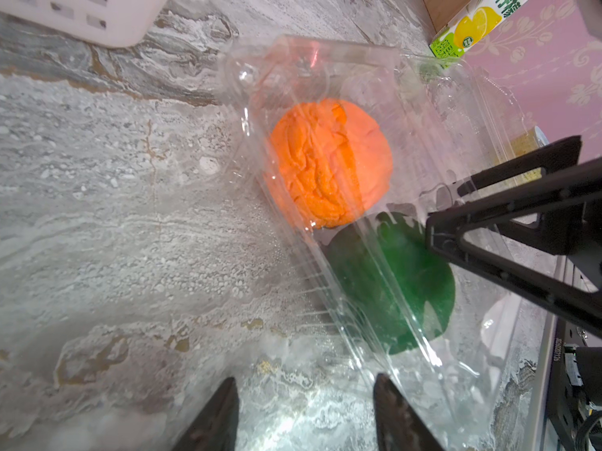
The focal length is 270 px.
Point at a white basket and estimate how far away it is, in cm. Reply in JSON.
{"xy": [106, 22], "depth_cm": 11.4}
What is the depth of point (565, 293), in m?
0.10
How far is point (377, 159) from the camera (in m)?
0.14
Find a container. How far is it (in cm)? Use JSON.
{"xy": [420, 95], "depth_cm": 34.7}
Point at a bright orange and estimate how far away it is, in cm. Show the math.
Position in the image: (330, 143)
Endpoints: (313, 103), (356, 219)
Apparent span = sqrt((356 - 313)**2 + (219 - 103)**2) = 124 px
Real span ~ 5.8 cm
Distance = focal length * real span / apparent span = 270 * 5.8 / 124 = 12.6 cm
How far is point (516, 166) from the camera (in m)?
0.17
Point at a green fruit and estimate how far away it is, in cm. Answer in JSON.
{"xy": [434, 275], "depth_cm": 13.7}
